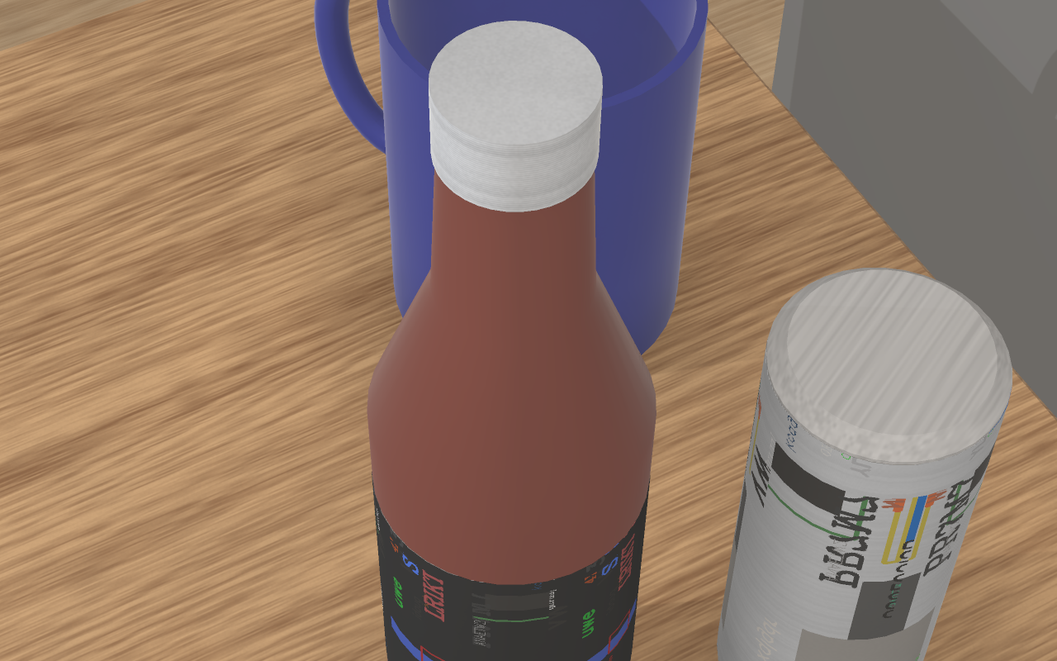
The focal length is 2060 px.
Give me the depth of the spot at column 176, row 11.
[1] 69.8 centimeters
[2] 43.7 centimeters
[1]
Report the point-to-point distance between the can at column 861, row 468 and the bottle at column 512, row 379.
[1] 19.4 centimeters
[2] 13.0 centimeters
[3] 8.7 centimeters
[3]
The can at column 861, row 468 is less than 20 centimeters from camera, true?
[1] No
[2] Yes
[1]
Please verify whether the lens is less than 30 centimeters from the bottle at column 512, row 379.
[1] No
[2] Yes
[1]
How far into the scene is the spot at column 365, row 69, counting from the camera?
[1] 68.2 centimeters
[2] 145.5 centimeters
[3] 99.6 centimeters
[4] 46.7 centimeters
[1]
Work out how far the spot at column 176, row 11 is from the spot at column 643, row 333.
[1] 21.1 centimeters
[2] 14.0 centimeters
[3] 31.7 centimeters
[1]
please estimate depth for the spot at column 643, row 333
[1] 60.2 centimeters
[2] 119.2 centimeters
[1]
